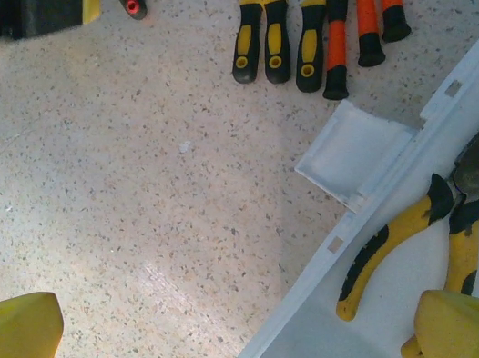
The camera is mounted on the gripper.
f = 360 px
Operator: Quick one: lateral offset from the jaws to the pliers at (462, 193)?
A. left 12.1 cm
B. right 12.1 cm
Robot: B. right 12.1 cm
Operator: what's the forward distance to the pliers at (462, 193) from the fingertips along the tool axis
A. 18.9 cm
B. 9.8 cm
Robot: B. 9.8 cm
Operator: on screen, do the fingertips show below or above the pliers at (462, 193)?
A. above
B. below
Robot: B. below
